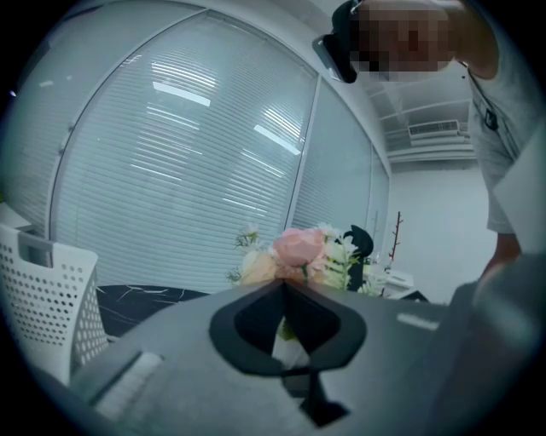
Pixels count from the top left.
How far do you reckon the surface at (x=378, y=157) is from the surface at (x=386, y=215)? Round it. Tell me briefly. Roughly 1.04m.
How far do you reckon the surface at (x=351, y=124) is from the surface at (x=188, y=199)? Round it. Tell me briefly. Roughly 1.58m.
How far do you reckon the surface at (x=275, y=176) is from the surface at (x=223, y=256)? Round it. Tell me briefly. Roughly 0.46m.
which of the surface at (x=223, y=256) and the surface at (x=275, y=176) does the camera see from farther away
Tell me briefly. I'd go with the surface at (x=275, y=176).
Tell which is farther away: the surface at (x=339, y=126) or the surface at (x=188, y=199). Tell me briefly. Probably the surface at (x=339, y=126).
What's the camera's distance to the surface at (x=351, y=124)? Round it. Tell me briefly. It's 1.07m away.
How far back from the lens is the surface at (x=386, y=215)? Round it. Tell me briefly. Estimated at 1.91m.
